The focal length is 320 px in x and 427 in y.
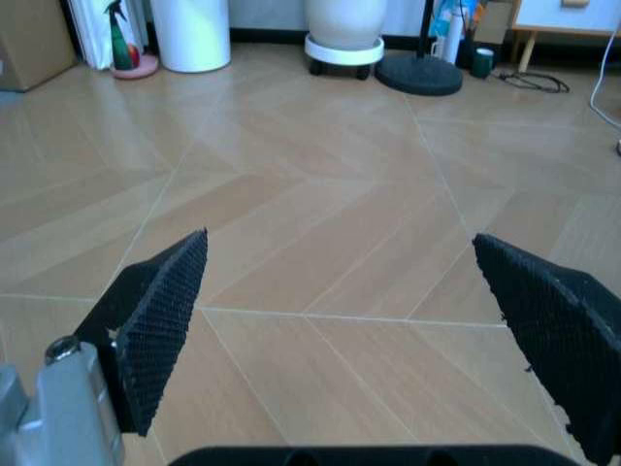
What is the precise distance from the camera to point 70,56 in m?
1.512

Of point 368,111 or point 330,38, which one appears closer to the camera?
point 368,111

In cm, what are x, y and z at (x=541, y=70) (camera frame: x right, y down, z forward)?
(128.3, -67.6, 170.2)

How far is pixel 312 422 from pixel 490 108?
51.37 inches

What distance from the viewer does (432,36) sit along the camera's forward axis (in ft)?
5.727

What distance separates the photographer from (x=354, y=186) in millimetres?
914

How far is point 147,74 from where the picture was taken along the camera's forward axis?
4.860ft

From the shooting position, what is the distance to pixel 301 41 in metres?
1.949

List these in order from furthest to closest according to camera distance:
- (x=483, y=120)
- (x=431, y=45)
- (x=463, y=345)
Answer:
(x=431, y=45)
(x=483, y=120)
(x=463, y=345)

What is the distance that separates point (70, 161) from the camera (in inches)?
37.89

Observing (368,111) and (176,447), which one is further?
(368,111)

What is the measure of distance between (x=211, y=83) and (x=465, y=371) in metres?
1.362

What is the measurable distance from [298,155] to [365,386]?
2.106ft

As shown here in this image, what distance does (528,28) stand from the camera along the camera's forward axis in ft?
5.082

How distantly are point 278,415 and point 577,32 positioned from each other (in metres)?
1.975

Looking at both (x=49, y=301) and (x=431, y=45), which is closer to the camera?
(x=49, y=301)

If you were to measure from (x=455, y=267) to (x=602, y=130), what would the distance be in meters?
1.027

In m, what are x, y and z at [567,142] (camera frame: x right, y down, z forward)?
(0.959, -0.257, 1.147)

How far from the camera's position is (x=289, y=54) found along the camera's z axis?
5.890 ft

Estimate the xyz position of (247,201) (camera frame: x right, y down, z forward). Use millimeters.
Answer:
(-164, -68, 856)

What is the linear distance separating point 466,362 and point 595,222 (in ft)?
1.978

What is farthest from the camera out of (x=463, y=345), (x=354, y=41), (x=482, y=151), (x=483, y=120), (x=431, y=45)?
(x=431, y=45)

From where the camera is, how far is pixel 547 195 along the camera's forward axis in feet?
3.014
